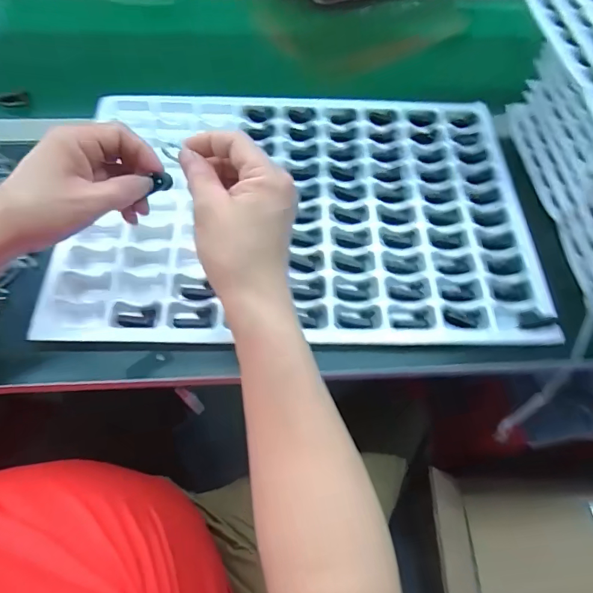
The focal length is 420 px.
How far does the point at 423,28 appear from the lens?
0.73 metres

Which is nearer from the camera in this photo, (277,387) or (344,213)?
(277,387)

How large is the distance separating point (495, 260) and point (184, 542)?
404 mm

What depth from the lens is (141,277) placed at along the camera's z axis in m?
0.42

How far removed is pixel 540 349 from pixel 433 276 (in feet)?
0.38

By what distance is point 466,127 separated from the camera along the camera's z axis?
0.52 metres

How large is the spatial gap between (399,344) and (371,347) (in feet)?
0.08

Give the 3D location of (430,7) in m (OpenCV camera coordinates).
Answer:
(0.223, -0.480, 0.702)

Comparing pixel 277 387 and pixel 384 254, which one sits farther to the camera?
pixel 384 254

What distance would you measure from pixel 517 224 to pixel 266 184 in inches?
12.34

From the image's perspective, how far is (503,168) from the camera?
494 millimetres

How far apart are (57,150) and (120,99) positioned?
0.26 metres

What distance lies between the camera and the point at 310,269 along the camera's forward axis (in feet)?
1.40

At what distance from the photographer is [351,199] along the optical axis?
468 millimetres

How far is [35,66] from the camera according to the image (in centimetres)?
65.1

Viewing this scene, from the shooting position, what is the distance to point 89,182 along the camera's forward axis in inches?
13.04

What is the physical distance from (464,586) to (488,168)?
596 mm

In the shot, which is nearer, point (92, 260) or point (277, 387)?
point (277, 387)

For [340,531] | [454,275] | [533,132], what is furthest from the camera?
[533,132]

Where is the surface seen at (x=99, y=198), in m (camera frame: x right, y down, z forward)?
(-0.152, -0.076, 0.325)

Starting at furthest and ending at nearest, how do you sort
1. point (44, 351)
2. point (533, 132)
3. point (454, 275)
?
point (533, 132)
point (454, 275)
point (44, 351)

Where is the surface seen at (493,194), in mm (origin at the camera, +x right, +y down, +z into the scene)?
(221, -114, 474)

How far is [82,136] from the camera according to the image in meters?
0.33
